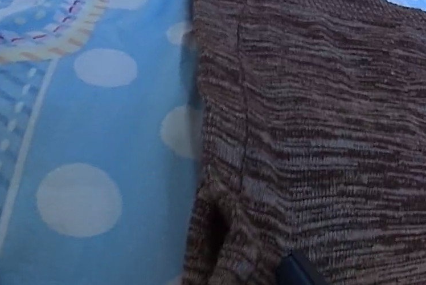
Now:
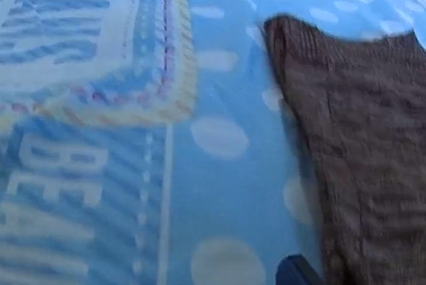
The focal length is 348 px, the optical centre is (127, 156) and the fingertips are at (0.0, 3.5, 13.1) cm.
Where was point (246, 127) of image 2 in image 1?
[138, 58]
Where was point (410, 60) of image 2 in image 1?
[356, 0]
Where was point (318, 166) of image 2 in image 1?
[200, 89]
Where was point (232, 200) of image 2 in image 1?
[100, 127]
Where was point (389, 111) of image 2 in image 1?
[318, 44]
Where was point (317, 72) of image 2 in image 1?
[232, 5]
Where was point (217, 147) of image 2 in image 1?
[99, 78]
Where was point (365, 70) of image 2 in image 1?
[293, 5]
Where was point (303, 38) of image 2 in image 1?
out of view
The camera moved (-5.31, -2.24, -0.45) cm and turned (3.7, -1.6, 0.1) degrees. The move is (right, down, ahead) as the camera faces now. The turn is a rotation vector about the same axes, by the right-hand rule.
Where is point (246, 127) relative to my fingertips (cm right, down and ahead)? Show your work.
Match in image 1: (138, 58)
Lens distortion: small
With the camera's turn undone = (138, 58) rotated by (-3.7, 1.6, -0.1) degrees = (147, 82)
Shift in x = 147 - 246 = -99 px
Pixels from centre = 147 - 127 = 20 px
Depth = (focal length * move right - pixels from centre * move ahead) / shift = (348 * (-5.31) - 20 * (-0.45)) / (-99) = (-1847.88 - (-9)) / (-99) = -1838.88 / (-99) = 18.6 cm
Right of the camera ~ 6.7 cm
Down from the camera ~ -1.7 cm
Offset = (right, down, depth) - fingertips = (6.7, -1.7, 18.6) - (0.0, 3.5, 13.1) = (6.7, -5.2, 5.5) cm
If I closed now, would that point be between the fingertips? no
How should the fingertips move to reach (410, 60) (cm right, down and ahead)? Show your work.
Match in image 1: (356, 0)
Lens distortion: too large to triangulate
Estimated depth ~ 20.6 cm
Right of the camera ~ 23.1 cm
Down from the camera ~ -7.9 cm
Offset = (right, down, depth) - fingertips = (23.1, -7.9, 20.6) - (0.0, 3.5, 13.1) = (23.1, -11.4, 7.5) cm
If I closed now, would that point be between the fingertips? no
